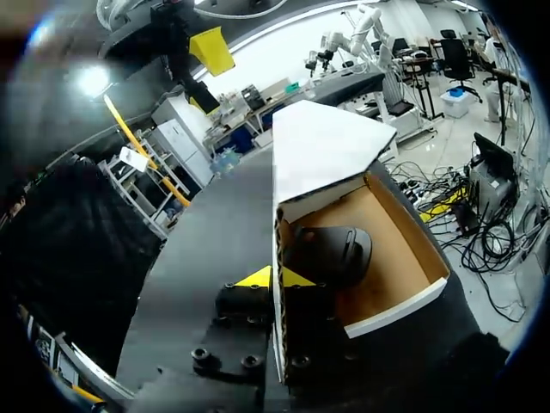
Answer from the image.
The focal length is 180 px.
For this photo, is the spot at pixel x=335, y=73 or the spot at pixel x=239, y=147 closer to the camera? The spot at pixel x=335, y=73
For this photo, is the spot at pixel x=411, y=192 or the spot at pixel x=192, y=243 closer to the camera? The spot at pixel x=192, y=243
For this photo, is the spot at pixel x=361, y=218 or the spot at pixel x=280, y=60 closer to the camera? The spot at pixel x=361, y=218
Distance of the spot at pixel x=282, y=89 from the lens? 3.97 m
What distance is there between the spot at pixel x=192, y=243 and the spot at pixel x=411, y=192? 1.24 m
